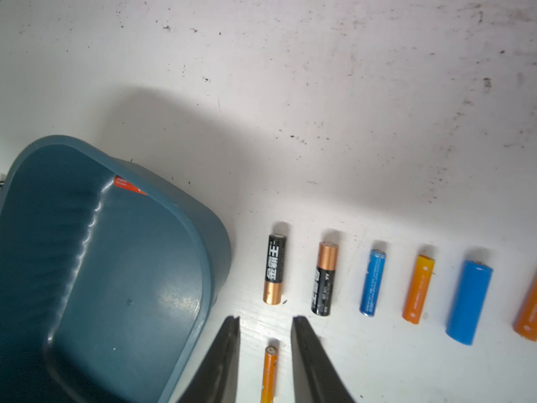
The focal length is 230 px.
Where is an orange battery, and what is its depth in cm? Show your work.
Location: (421, 276)
Edge pixels: (409, 321), (426, 256)
Apparent span = √((426 - 409)² + (321 - 256)²) = 67 px
Actual span ≈ 4.3 cm
Distance from the camera = focal length × actual span / apparent span = 230 × 4.3 / 67 = 14.8 cm
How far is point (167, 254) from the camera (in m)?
0.20
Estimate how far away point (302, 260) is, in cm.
17.6
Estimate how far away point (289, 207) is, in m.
0.18
